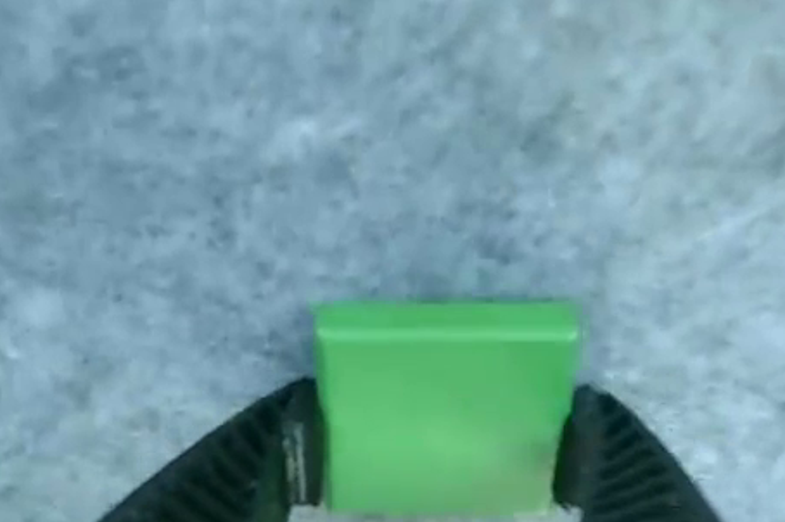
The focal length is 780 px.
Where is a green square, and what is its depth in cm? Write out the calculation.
Position in the image: (443, 379)
Edge pixels: (322, 408), (569, 408)
Size in pixels = 569 - 322 = 247 px
Actual size ≈ 3.4 cm
Distance from the camera = focal length × actual size / size in pixels = 780 × 3.4 / 247 = 10.7 cm
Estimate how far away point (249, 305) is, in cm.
11.1
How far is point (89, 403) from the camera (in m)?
0.121
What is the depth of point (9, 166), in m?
0.102
